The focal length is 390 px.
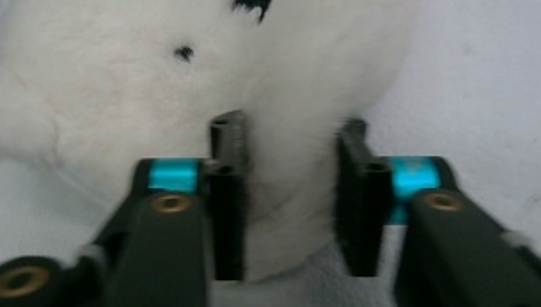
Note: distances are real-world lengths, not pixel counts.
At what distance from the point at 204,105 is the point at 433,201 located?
0.225ft

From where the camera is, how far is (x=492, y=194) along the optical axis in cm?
10.4

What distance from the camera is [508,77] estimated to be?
0.118m

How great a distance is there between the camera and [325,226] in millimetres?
92

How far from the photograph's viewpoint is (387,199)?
7.5cm

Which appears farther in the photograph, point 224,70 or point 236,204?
point 224,70

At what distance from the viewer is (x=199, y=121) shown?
112 millimetres

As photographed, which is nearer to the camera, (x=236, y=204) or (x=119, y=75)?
(x=236, y=204)

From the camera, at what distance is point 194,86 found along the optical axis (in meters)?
0.116

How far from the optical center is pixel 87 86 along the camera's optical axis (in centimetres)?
11.6

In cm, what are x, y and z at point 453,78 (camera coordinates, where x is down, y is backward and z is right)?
(-2.3, -12.1, 5.6)

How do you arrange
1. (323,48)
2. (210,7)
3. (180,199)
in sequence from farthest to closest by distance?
(210,7), (323,48), (180,199)

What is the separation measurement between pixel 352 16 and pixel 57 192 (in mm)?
106

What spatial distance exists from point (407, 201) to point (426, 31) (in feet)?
0.257

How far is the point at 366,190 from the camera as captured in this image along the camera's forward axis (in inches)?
2.88

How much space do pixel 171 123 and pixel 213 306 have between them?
53 millimetres

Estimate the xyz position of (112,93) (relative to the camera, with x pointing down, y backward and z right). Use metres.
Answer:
(-0.018, -0.116, -0.048)
